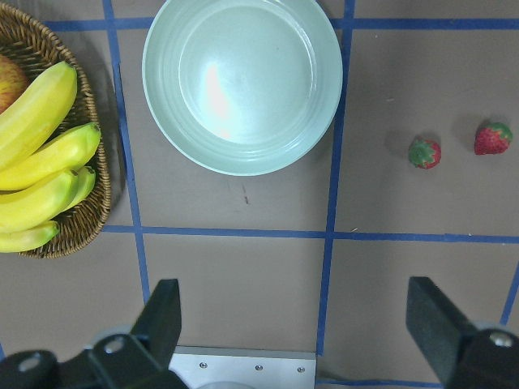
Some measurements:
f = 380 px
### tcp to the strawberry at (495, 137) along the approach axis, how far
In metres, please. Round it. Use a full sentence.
Along where the gripper points, the separation between its tips and the strawberry at (495, 137) is 0.24 m.

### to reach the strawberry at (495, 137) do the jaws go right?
yes

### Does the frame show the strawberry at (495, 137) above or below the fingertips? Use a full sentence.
In the frame, the strawberry at (495, 137) is above the fingertips.

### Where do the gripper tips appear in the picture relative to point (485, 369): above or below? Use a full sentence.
In the picture, the gripper tips are above point (485, 369).

